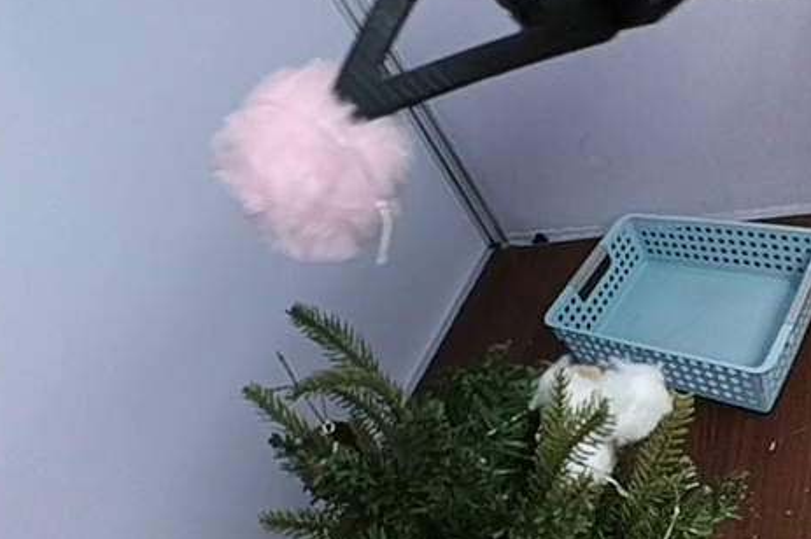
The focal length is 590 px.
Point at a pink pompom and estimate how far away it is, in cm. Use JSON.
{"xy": [316, 172], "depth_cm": 15.2}
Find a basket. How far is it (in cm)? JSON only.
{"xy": [712, 301], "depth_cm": 69.6}
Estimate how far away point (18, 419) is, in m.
0.472
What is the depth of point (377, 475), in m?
0.228
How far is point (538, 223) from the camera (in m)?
1.050
